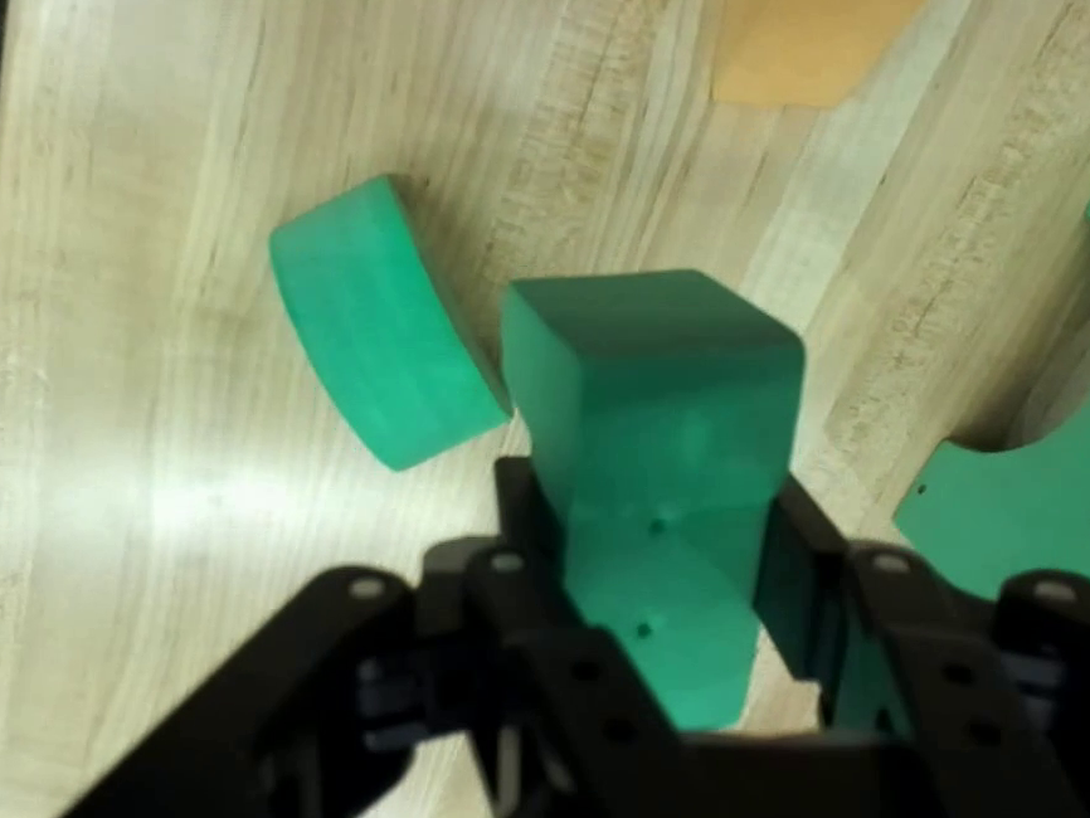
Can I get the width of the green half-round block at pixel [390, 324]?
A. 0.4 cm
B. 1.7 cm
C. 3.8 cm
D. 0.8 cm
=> C.
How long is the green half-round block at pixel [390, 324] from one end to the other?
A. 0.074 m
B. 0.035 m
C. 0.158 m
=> A.
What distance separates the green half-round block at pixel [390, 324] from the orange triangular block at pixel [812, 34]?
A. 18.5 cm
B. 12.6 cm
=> B.
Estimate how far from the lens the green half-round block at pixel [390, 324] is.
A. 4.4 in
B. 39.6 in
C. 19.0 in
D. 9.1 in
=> D.
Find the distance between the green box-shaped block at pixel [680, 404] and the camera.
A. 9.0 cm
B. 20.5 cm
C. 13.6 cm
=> C.
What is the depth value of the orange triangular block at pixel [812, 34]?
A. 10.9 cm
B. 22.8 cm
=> B.
